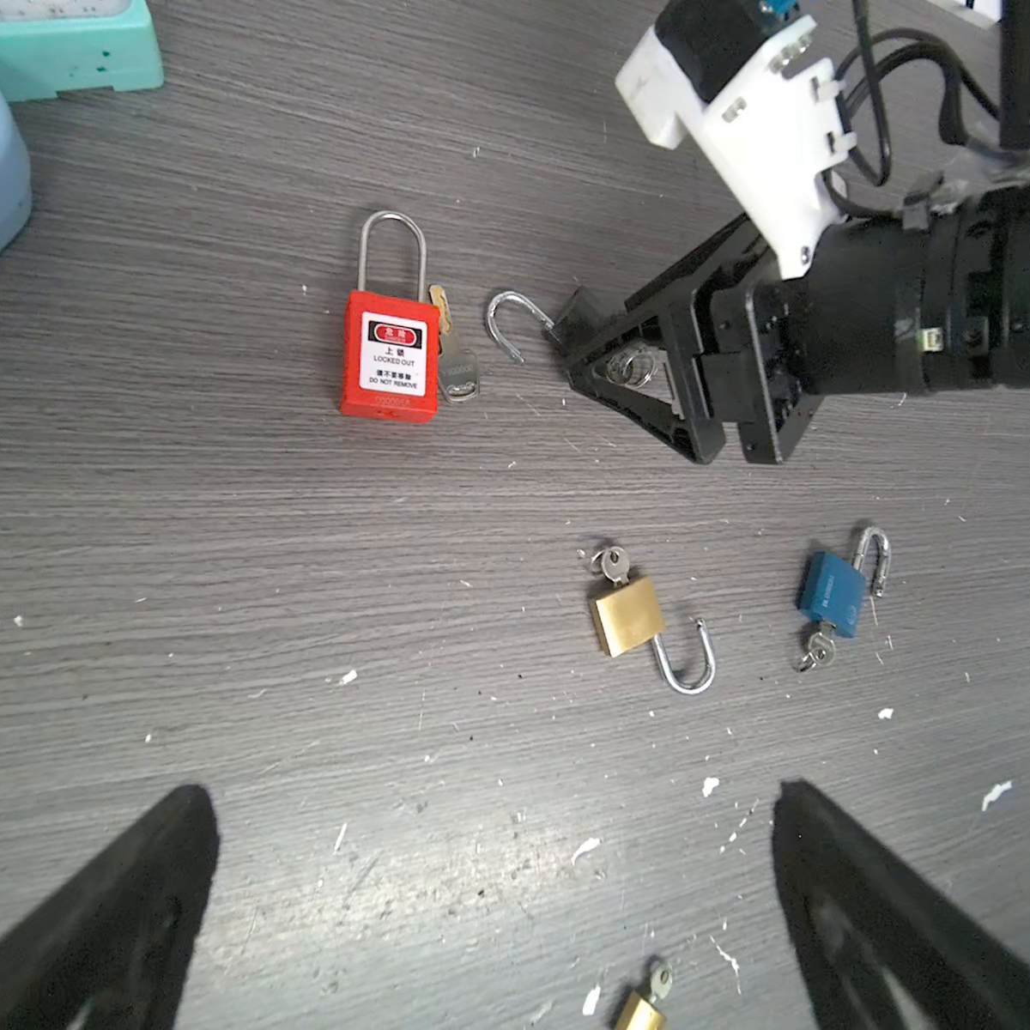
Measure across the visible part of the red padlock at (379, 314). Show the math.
Real size ≈ 3.9 cm
Edge pixels: (345, 313), (439, 318)
Size in pixels = √((439 − 345)² + (318 − 313)²) = 94 px
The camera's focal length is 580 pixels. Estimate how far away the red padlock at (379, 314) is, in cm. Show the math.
Distance from the camera = focal length × real size / size in pixels = 580 × 3.9 / 94 = 24.1 cm
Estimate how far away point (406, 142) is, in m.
0.274
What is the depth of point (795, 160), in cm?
18.8
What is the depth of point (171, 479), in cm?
22.1
